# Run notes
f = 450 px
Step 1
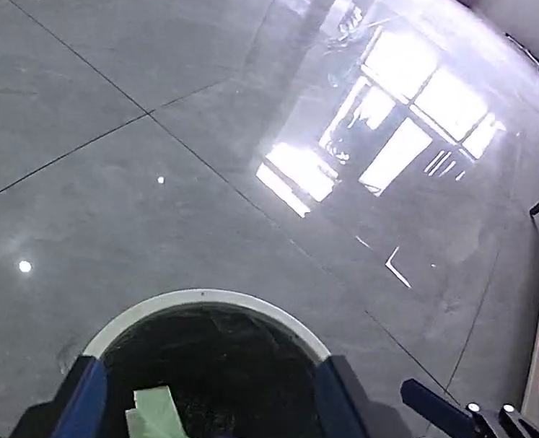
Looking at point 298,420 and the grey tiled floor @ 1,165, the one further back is the grey tiled floor @ 1,165.
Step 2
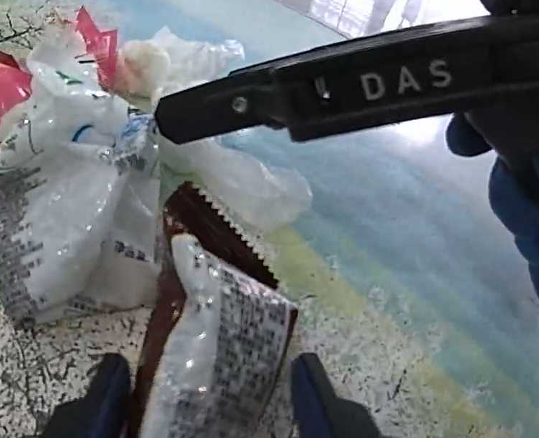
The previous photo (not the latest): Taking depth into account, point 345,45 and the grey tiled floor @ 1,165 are 1.180 m apart.
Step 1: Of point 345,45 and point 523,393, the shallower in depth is point 523,393.
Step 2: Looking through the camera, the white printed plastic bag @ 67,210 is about 0.121 m away.
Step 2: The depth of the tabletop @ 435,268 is 0.189 m.
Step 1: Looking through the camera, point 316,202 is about 0.898 m away.
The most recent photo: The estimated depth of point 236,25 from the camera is 0.303 m.
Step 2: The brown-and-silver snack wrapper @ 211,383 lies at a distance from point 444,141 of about 0.228 m.
